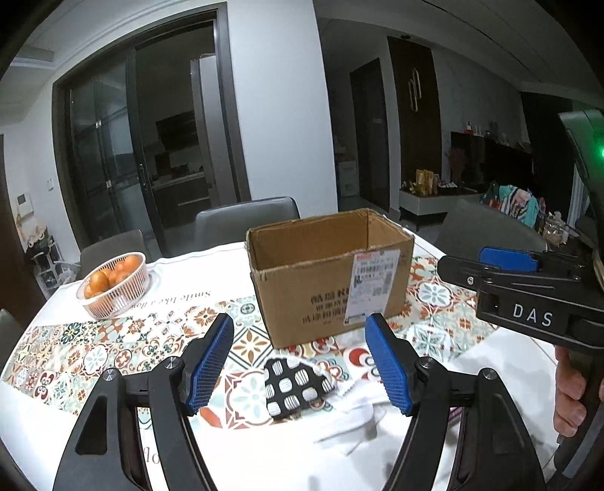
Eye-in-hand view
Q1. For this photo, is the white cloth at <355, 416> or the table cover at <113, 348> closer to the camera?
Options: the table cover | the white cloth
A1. the white cloth

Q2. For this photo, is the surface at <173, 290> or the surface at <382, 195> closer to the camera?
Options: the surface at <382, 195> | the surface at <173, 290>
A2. the surface at <173, 290>

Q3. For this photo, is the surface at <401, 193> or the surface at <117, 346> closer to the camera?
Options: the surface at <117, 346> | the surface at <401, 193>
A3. the surface at <117, 346>

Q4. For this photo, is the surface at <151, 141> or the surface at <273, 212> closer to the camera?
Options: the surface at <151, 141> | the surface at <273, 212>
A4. the surface at <273, 212>

